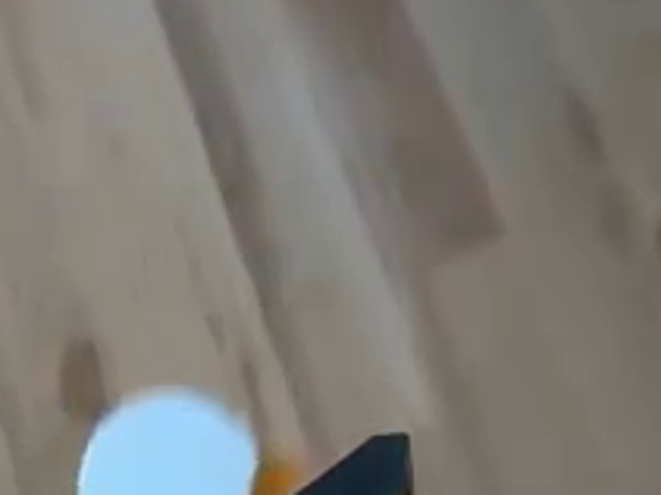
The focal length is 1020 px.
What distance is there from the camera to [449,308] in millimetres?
335

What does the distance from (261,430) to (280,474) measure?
19 millimetres

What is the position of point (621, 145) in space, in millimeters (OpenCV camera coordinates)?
(100, -35, 339)

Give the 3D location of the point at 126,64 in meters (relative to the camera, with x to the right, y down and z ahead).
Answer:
(-0.074, -0.068, 0.402)

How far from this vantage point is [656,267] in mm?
323

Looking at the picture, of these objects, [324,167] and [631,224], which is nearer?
[631,224]

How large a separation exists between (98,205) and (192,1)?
87 mm

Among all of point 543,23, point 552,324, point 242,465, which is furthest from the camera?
point 543,23

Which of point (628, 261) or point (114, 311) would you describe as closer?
point (628, 261)

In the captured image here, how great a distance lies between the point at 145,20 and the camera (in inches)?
16.03

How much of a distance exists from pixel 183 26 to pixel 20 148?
0.075 metres

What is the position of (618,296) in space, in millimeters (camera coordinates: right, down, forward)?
(95, 16, 323)

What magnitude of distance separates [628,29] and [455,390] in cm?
14.3

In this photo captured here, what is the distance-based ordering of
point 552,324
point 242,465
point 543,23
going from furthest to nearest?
point 543,23, point 552,324, point 242,465

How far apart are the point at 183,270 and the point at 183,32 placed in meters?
0.096

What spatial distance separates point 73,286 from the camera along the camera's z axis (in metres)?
0.374

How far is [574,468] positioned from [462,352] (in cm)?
5.2

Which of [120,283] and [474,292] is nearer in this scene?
[474,292]

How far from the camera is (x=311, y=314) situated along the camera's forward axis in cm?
34.8

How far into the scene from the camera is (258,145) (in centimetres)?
37.6

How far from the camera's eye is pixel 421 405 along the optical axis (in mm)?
327

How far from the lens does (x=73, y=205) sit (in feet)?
1.268

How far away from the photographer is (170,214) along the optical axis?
1.230ft
